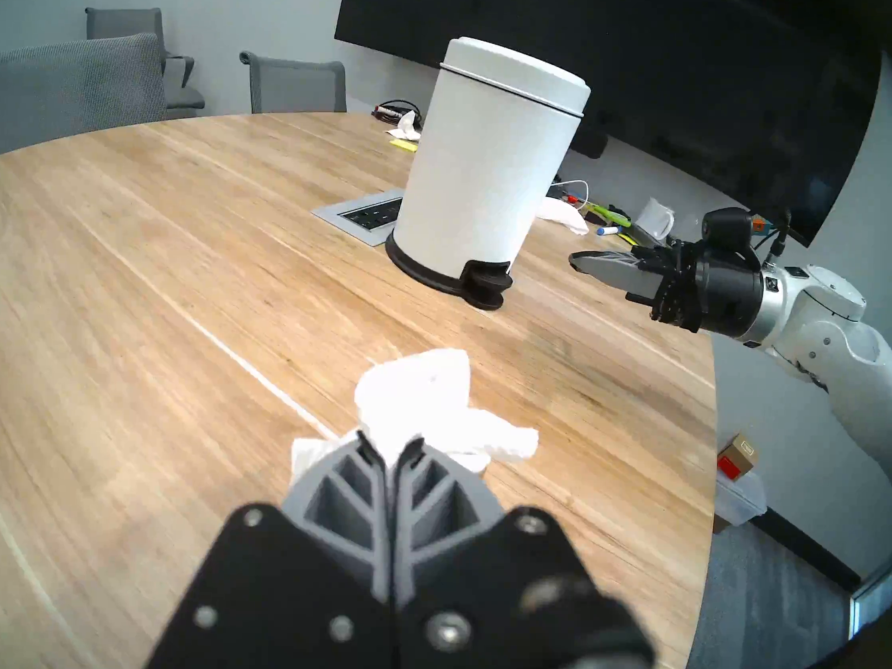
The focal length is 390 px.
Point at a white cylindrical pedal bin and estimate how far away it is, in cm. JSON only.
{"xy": [507, 110], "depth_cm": 36.0}
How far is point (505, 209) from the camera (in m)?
0.43
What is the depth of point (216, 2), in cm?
164.6
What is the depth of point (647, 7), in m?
0.79
